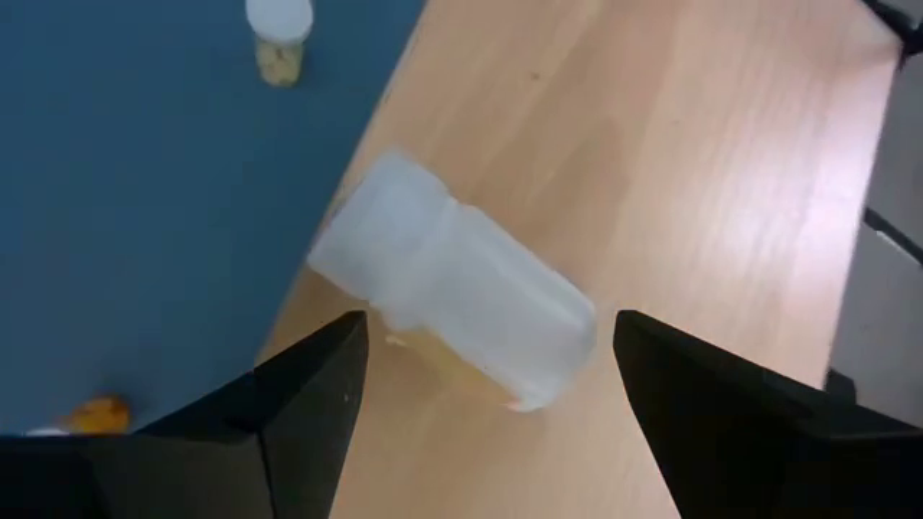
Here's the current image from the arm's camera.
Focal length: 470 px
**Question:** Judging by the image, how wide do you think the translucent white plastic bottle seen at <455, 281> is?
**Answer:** 2.9 centimeters

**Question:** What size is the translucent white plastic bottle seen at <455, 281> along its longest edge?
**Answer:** 6.4 centimeters

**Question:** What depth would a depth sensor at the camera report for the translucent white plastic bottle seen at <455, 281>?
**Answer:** 10.4 centimeters

